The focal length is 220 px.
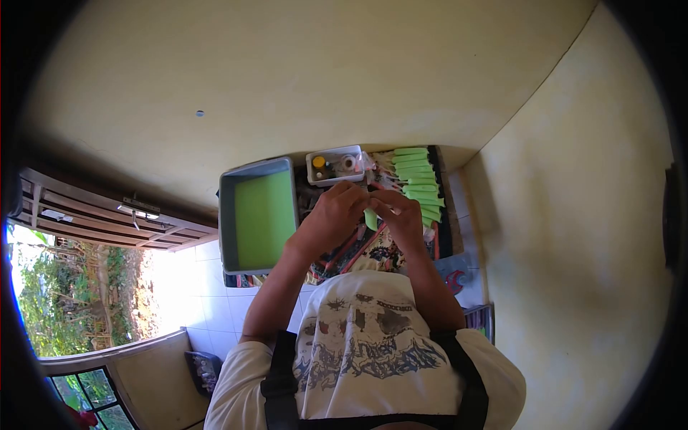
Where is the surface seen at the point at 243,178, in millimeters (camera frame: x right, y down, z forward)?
(-420, -159, 831)

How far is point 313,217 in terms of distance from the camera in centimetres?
34.0

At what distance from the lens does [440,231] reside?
2.570ft

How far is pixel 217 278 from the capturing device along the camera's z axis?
1.586m

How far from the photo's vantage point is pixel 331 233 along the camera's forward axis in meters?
0.335

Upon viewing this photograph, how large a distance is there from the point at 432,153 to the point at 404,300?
643 mm

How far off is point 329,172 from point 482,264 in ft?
3.195

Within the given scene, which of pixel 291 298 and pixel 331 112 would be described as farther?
pixel 331 112

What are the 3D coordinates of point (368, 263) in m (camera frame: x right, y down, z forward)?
(0.085, 0.167, 0.787)

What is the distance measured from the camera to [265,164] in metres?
0.763

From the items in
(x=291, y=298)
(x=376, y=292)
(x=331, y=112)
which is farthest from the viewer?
(x=331, y=112)

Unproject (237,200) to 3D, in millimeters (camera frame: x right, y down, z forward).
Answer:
(-440, -68, 827)

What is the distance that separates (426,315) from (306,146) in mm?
703

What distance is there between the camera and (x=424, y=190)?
0.775 meters

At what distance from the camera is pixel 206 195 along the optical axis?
913 millimetres

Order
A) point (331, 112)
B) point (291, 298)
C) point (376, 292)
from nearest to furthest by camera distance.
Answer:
point (291, 298)
point (376, 292)
point (331, 112)

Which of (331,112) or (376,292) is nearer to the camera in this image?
(376,292)

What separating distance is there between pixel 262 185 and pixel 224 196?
160mm

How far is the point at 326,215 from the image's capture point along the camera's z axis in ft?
1.086

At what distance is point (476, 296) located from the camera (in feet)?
3.608

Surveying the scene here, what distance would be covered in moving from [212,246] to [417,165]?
179.3 cm

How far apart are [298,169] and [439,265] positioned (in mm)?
924
